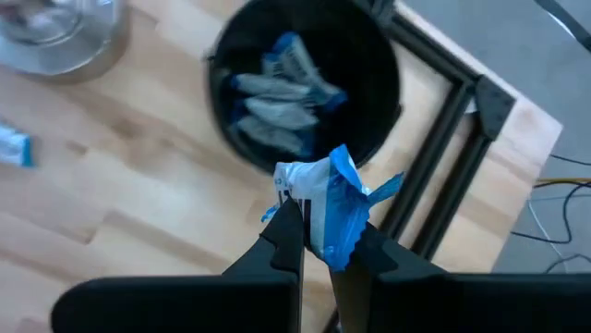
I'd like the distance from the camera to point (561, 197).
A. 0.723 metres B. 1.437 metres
B.
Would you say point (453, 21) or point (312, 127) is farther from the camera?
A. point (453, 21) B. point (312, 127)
A.
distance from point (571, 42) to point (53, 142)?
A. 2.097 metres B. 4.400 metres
A.
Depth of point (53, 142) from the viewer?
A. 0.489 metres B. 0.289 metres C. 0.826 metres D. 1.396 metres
B.
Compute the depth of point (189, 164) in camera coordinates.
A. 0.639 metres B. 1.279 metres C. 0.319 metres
C.
